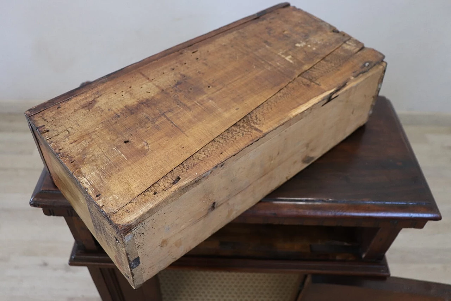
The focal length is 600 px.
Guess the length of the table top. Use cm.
42.6 cm

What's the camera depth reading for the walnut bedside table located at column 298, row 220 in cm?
63.9 cm

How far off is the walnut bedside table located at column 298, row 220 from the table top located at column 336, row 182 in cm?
6.1 cm

